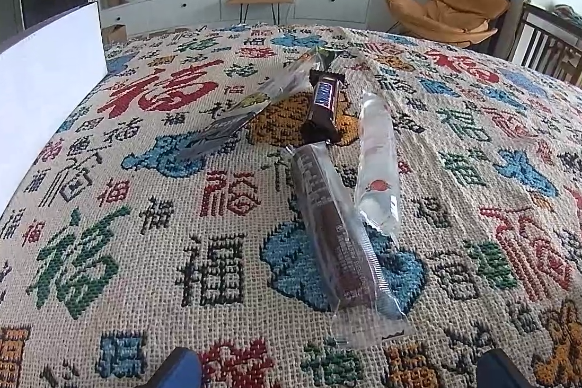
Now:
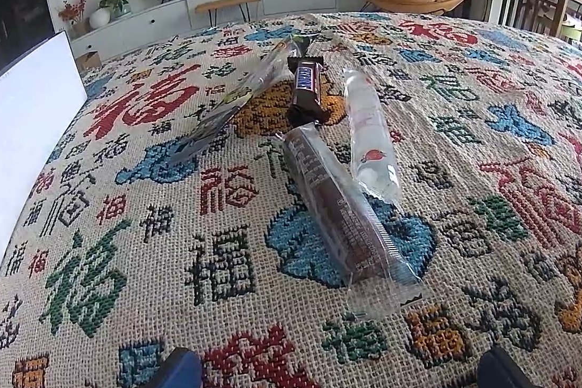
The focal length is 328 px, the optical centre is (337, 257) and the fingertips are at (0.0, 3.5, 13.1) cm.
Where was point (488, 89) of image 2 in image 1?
[502, 132]
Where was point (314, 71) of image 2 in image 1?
[334, 88]
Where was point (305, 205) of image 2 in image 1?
[303, 224]
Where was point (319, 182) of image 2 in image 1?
[321, 204]
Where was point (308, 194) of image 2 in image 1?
[309, 213]
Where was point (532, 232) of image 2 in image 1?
[521, 283]
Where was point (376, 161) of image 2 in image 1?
[380, 192]
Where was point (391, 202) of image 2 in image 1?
[389, 234]
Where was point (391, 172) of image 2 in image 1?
[393, 203]
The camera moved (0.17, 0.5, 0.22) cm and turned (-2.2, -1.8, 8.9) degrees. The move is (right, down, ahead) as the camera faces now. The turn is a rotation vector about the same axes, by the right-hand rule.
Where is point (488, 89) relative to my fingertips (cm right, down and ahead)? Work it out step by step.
In image 1: (502, 132)
Lens distortion: too large to triangulate
Depth ≈ 25.3 cm
Right of the camera ≈ 14.2 cm
Down from the camera ≈ -15.7 cm
Offset = (right, down, depth) - fingertips = (14.2, -15.7, 25.3) - (0.0, 3.5, 13.1) = (14.2, -19.2, 12.2) cm
Is that point where the fingertips would close? no
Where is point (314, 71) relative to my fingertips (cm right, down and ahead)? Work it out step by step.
In image 1: (334, 88)
Lens distortion: too large to triangulate
Depth ≈ 22.1 cm
Right of the camera ≈ -1.7 cm
Down from the camera ≈ -14.2 cm
Offset = (right, down, depth) - fingertips = (-1.7, -14.2, 22.1) - (0.0, 3.5, 13.1) = (-1.7, -17.7, 9.0) cm
Is that point where the fingertips would close? no
